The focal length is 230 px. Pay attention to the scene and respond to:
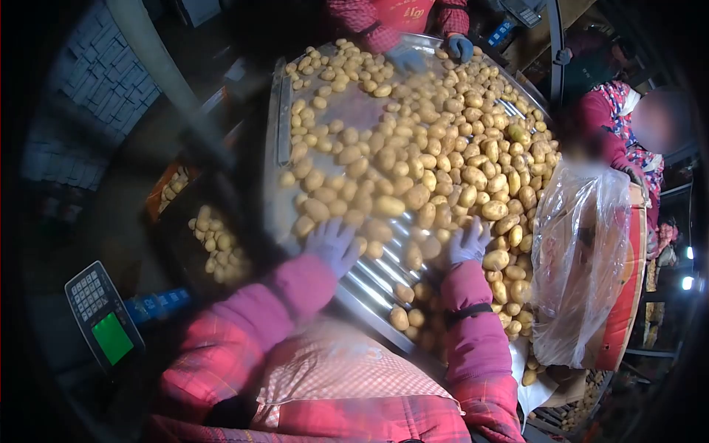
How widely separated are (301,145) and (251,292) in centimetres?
34.3

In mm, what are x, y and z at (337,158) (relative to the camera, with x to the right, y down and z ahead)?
(-60, -145, 516)

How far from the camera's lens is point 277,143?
479 millimetres

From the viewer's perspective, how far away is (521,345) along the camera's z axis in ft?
1.455

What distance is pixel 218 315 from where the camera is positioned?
0.245m

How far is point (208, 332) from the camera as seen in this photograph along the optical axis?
21.6 cm

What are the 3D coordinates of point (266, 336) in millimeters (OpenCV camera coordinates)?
(-145, 175, 287)

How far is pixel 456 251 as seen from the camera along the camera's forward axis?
1.411 ft

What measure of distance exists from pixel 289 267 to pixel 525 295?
0.478 m

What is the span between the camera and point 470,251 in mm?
423

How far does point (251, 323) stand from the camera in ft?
0.906

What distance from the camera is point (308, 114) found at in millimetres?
513

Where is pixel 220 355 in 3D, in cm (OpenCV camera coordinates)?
(-14.8, 14.0, 17.0)

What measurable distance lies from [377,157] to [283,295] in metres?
0.361

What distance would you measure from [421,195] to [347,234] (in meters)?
0.185

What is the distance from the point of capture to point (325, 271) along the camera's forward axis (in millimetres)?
396

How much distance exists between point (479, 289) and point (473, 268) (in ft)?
0.141
